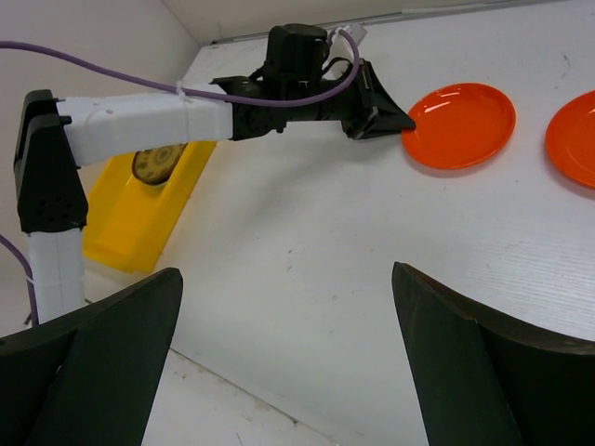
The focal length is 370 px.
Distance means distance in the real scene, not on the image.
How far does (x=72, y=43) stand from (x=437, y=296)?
0.944 m

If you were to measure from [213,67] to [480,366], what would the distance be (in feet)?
3.177

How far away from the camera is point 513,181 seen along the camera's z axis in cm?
46.3

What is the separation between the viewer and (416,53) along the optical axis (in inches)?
24.91

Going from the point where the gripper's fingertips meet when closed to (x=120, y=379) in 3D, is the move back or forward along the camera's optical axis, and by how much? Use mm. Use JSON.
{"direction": "back", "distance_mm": 51}

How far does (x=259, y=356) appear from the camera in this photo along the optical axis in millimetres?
510

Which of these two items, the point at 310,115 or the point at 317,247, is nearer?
the point at 310,115

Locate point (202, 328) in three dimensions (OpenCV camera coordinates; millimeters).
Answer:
(-152, 161, 575)

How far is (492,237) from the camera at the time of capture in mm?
445

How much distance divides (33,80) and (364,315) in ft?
2.556

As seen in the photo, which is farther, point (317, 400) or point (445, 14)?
point (445, 14)

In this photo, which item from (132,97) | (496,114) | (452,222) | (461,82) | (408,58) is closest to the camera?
(132,97)

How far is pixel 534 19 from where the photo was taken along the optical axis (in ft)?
1.829

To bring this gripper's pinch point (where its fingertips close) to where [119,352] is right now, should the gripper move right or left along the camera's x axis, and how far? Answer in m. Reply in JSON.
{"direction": "left", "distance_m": 0.043}

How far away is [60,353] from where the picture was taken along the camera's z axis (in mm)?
74

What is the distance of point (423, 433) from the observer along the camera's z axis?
38.8 cm

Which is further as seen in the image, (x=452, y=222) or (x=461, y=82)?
(x=461, y=82)

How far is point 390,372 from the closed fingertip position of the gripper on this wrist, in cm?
33.8

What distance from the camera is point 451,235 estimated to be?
0.468 meters

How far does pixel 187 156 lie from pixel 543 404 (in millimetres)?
709

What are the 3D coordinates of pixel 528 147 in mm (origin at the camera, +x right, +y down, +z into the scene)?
(299, -102, 474)

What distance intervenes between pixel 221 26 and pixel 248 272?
0.696m

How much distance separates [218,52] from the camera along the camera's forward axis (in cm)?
93.3

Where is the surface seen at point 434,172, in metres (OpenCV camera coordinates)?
(0.191, -0.075, 0.517)

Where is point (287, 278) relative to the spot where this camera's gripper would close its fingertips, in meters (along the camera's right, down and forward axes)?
(-0.012, 0.059, 0.397)

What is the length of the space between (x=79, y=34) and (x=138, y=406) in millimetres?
924

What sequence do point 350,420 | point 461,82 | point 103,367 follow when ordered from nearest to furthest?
point 103,367 < point 350,420 < point 461,82
